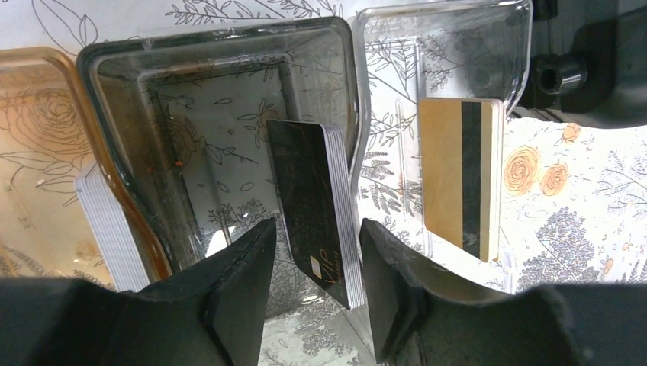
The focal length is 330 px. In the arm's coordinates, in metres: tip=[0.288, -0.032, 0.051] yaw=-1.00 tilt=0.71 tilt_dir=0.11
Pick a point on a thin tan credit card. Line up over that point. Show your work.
Thin tan credit card: at (461, 122)
Spot straight below the gripper: (320, 227)
Gap right in the image ≈ 0.071 m
Gap up in the image ≈ 0.047 m
Image right, in the arm's axes = (cos(yaw), sin(yaw)) = (cos(-1.00), sin(-1.00)) = (0.540, -0.841)
Image up, in the arm's axes = (-sin(yaw), cos(yaw)) = (0.841, 0.540)
Move = gap right × image right + gap up × image up = 0.071 × (0.540, -0.841) + 0.047 × (0.841, 0.540) = (0.078, -0.034) m
Goal = tip + move = (0.288, -0.032) + (0.078, -0.034) = (0.366, -0.066) m
Distance to move = √(0.078² + (-0.034)²) = 0.085 m
Lined up before the move (within 0.02 m)? 0.085 ≥ 0.02, so no
